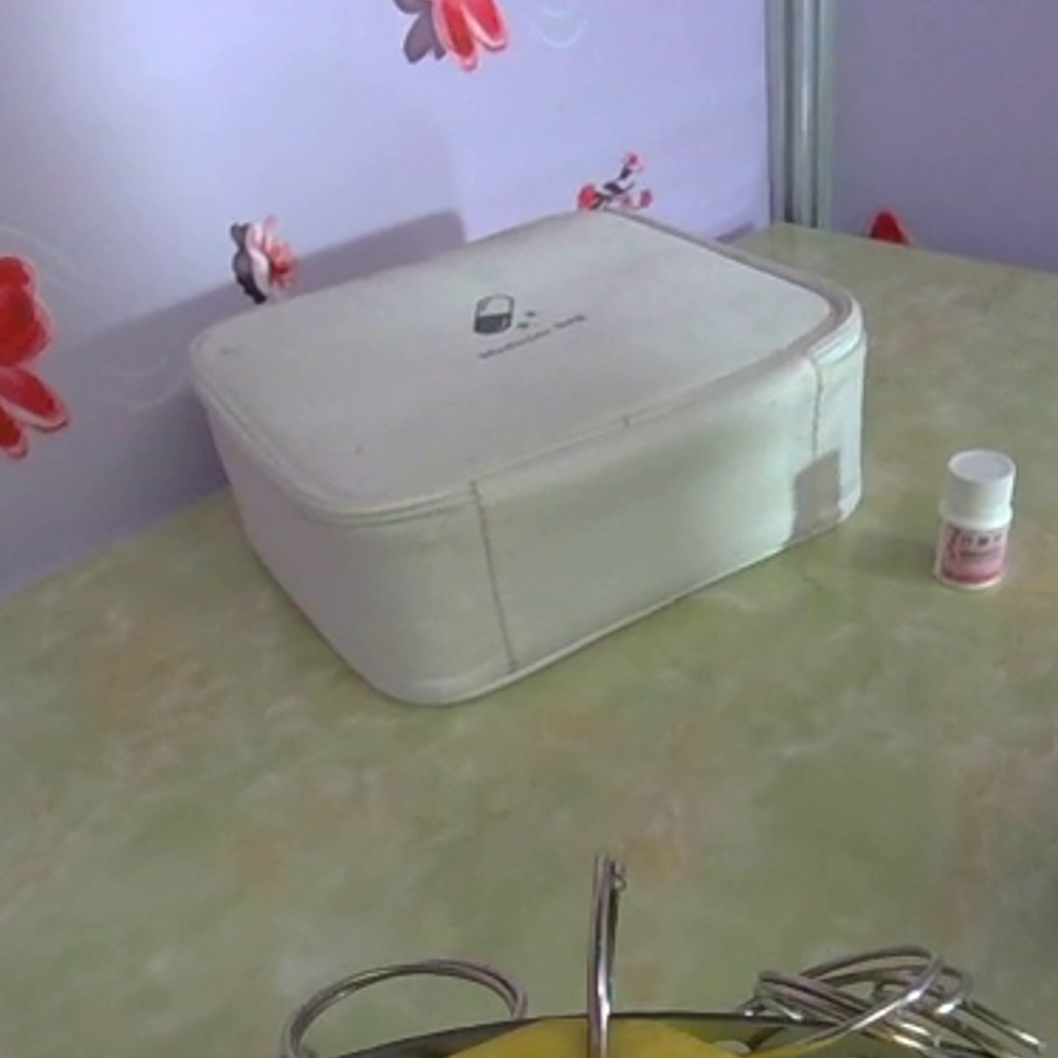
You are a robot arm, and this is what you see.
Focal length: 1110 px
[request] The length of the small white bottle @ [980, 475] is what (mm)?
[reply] Approx. 56 millimetres.
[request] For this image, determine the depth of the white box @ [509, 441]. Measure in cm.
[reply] Approx. 40.9 centimetres.
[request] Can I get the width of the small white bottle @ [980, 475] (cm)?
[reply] Approx. 2.7 centimetres.
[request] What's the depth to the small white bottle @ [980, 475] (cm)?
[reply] Approx. 42.8 centimetres.
